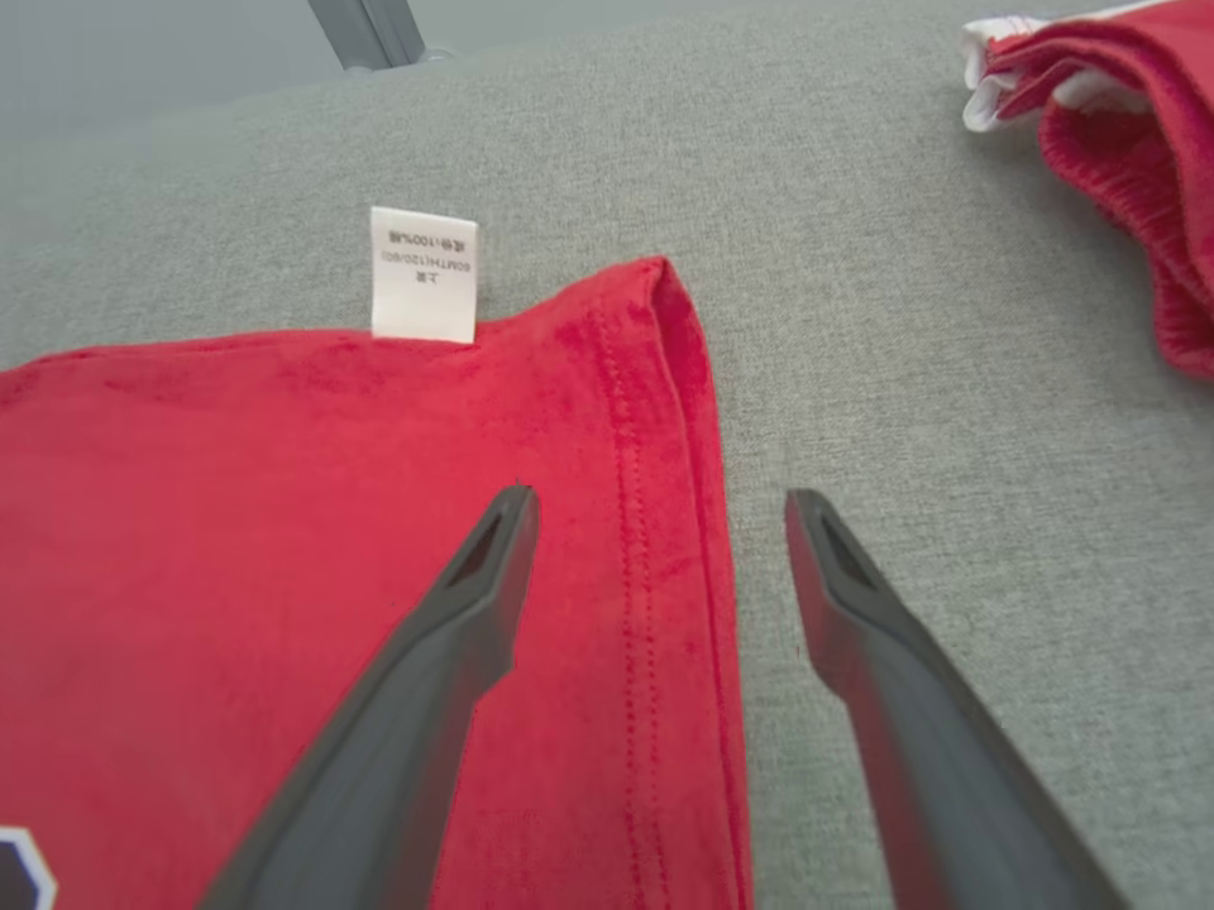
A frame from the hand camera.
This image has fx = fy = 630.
the way the garment seen at (151, 526) has to move sideways to be horizontally centred in the shot: right.
To reach the garment seen at (151, 526), the white label would have to move horizontally in the image, toward the left.
In this shot, the vertical image direction of the garment seen at (151, 526) with respect to the white label is down.
